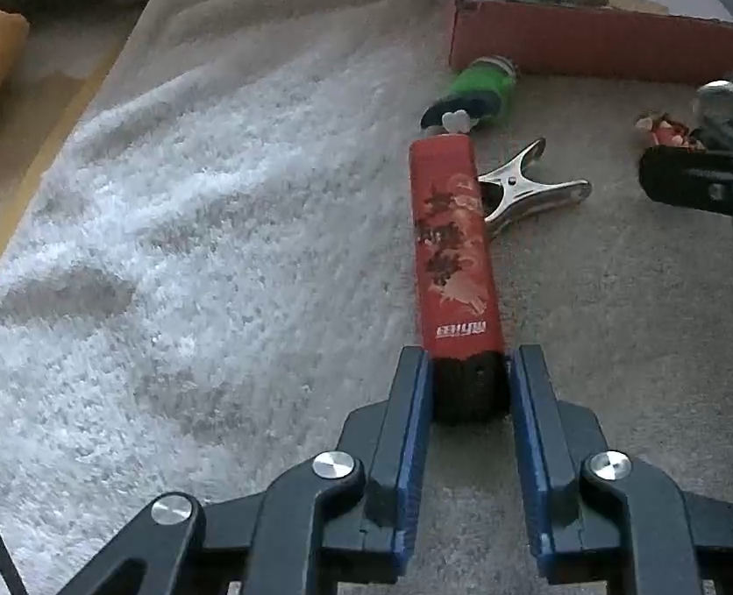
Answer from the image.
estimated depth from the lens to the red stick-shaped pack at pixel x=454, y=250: 13.7 centimetres.
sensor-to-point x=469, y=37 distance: 18.3 centimetres.
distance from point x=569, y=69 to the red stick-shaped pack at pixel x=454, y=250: 11.8 centimetres.
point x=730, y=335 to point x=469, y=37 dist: 14.2 centimetres.
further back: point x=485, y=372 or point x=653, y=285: Point x=653, y=285.
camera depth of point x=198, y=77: 21.6 centimetres.
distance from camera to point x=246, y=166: 18.6 centimetres.
